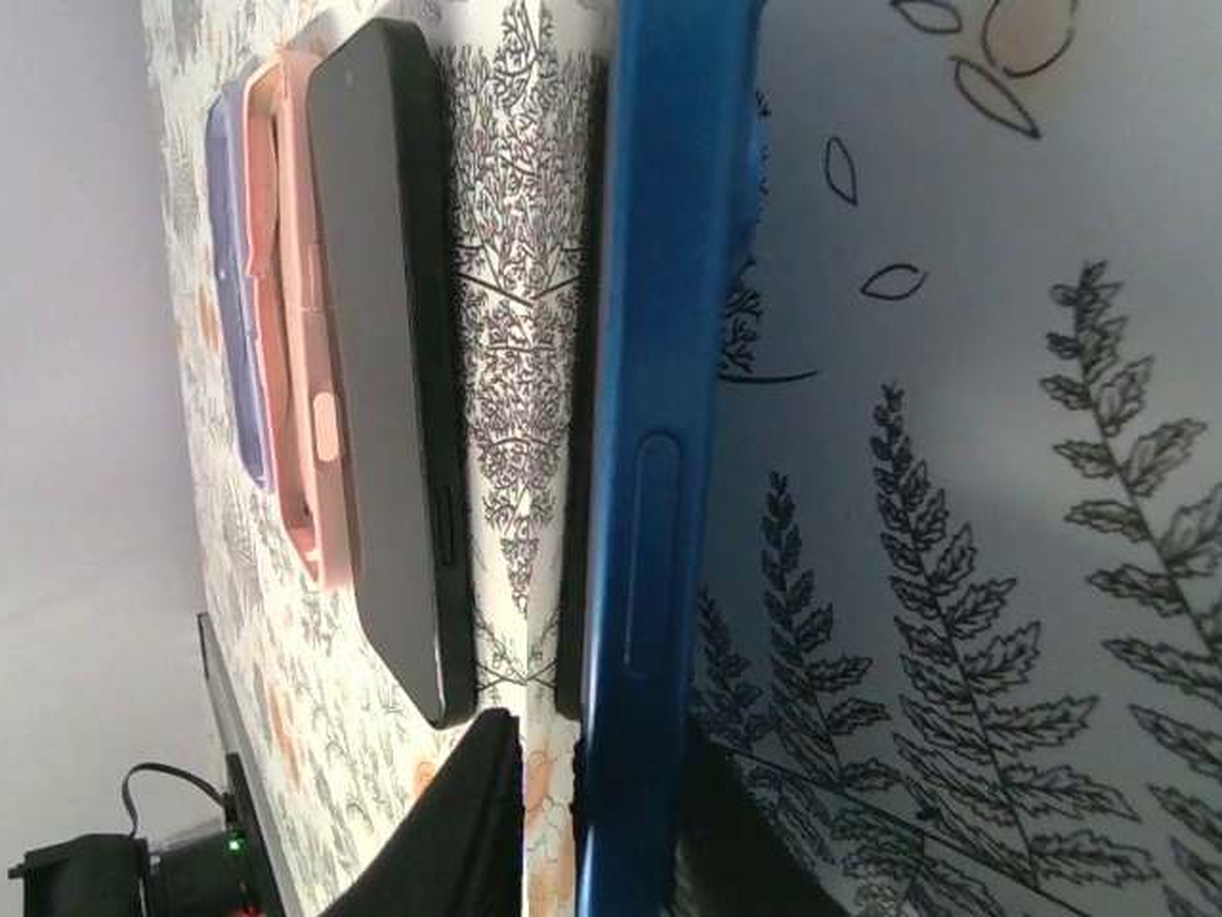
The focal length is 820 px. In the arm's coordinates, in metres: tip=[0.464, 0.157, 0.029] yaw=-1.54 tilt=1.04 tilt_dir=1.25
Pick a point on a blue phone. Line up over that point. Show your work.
Blue phone: pixel (682, 170)
Going straight down, the gripper lands at: (723, 717)
Offset right in the image ≈ 0.023 m (measured parallel to the ground, though from here the point appears left of the landing spot)
Offset up in the image ≈ 0.061 m
Image right, in the arm's axes = (cos(yaw), sin(yaw)) = (cos(-1.54), sin(-1.54)) = (0.031, -1.000)
Image up, in the arm's axes = (-sin(yaw), cos(yaw)) = (1.000, 0.031)
Move = offset right × image right + offset up × image up = 0.023 × (0.031, -1.000) + 0.061 × (1.000, 0.031) = (0.062, -0.021) m
Goal = tip + move = (0.464, 0.157) + (0.062, -0.021) = (0.526, 0.136) m
Length of the move = √(0.062² + (-0.021)²) = 0.065 m
Lined up already (within 0.02 m)? 0.065 ≥ 0.02, so no
